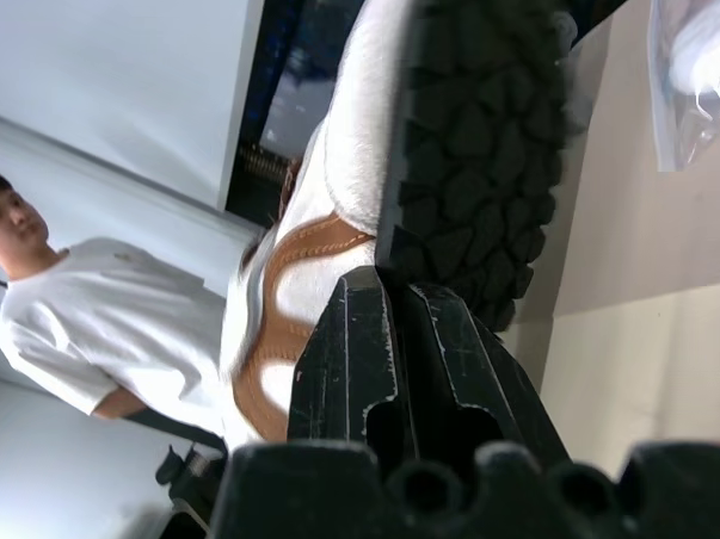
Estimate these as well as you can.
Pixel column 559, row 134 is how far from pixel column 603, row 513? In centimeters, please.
10.1

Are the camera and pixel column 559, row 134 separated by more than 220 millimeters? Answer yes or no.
No.

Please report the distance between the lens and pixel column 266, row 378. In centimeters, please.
13.0

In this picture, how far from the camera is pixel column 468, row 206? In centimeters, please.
11.2

